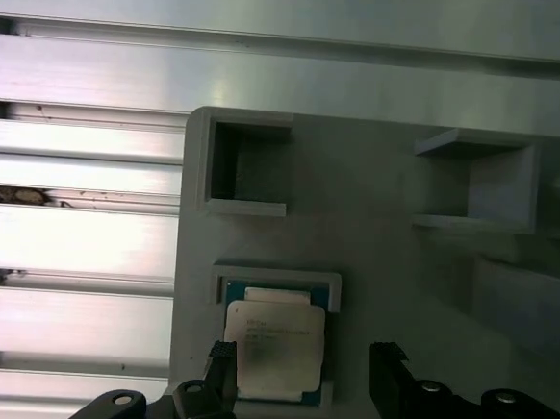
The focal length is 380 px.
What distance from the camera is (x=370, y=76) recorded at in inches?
7.13

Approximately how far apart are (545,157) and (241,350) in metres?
0.168

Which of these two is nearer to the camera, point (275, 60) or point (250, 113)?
point (250, 113)

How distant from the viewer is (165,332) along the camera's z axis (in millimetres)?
182

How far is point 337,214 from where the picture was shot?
177 mm

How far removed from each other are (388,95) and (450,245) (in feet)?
0.254

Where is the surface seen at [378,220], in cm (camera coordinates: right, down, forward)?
(4.6, 0.5, 17.7)

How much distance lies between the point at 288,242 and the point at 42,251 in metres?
0.117

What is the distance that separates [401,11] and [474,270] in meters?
0.129

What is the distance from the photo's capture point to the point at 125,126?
0.596 ft

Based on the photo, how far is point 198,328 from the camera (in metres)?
0.176

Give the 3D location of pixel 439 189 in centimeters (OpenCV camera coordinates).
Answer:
(7.5, -0.9, 17.7)

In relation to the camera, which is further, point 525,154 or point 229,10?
point 229,10

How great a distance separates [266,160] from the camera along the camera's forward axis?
6.92 inches

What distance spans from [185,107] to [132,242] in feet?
0.227

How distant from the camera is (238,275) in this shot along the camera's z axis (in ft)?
0.542

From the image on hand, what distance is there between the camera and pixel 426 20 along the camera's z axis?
0.181m

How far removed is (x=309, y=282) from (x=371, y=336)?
0.144 ft

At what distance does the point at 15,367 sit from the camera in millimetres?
184

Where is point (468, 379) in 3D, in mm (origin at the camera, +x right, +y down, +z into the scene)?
(91, 82, 182)
